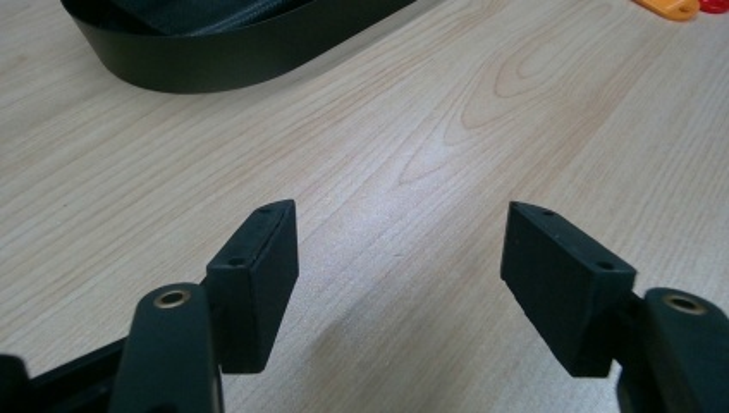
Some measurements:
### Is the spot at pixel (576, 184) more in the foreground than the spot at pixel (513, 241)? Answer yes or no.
no

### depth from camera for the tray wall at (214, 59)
The depth of the tray wall at (214, 59) is 6.9 inches.

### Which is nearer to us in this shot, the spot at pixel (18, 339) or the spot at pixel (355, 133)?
Of the spot at pixel (18, 339) and the spot at pixel (355, 133), the one in front from the camera's view is the spot at pixel (18, 339).

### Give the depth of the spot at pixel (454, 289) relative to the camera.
The range from the camera to the spot at pixel (454, 289) is 5.0 inches.

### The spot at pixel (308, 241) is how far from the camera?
From the viewpoint of this photo, the spot at pixel (308, 241) is 5.5 inches away.

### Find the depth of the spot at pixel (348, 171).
In this image, the depth of the spot at pixel (348, 171) is roughly 6.3 inches.

